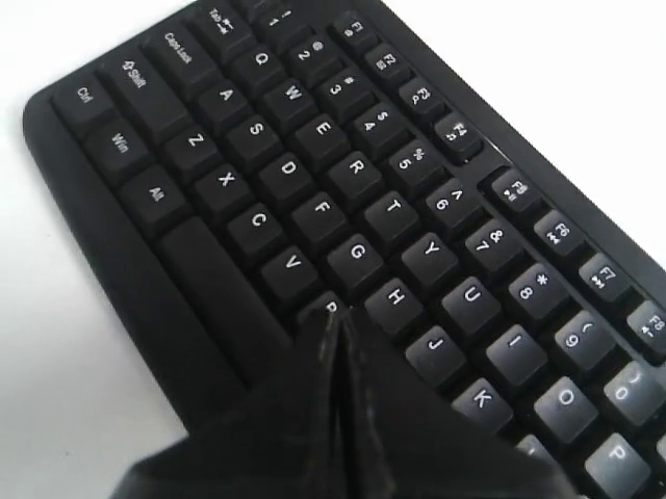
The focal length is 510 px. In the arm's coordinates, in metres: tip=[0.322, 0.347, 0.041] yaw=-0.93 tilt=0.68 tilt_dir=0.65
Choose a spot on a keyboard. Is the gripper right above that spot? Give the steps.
Keyboard: pixel (262, 163)
Going straight down, the gripper lands at: (335, 378)
Gap right in the picture ≈ -0.026 m
Gap up in the picture ≈ 0.071 m
Picture right, in the arm's axes = (cos(yaw), sin(yaw)) = (cos(-0.93), sin(-0.93)) = (0.598, -0.802)
Picture up, in the arm's axes = (-sin(yaw), cos(yaw)) = (0.802, 0.598)
Move = gap right × picture right + gap up × picture up = -0.026 × (0.598, -0.802) + 0.071 × (0.802, 0.598) = (0.041, 0.063) m
New position = tip + move = (0.322, 0.347) + (0.041, 0.063) = (0.363, 0.410) m
Length of the move = √(0.041² + 0.063²) = 0.075 m
Lined up (within 0.02 m)? 0.075 ≥ 0.02, so no
